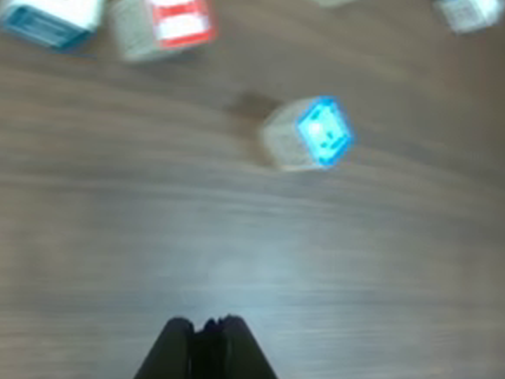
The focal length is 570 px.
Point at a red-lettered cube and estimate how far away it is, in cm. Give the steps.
Position in the image: (163, 25)
Edges: (113, 32), (207, 2)
Apparent span = √((207 − 113)² + (32 − 2)²) = 99 px
True span ≈ 4.6 cm
Distance = focal length × true span ÷ apparent span = 570 × 4.6 ÷ 99 = 26.5 cm
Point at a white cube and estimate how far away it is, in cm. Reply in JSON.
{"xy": [47, 13], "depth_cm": 21.3}
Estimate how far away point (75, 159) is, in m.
0.25
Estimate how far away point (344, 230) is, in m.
0.35
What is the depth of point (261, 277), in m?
0.30
